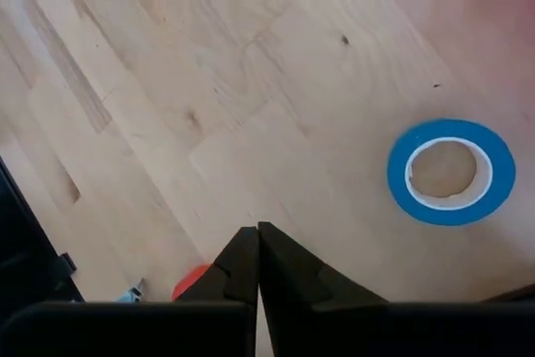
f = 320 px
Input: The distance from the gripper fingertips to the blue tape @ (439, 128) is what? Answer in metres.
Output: 0.142 metres
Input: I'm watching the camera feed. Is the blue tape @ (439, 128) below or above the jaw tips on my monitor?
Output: above
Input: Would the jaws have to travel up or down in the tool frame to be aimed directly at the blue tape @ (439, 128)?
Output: up
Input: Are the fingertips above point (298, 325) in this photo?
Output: yes
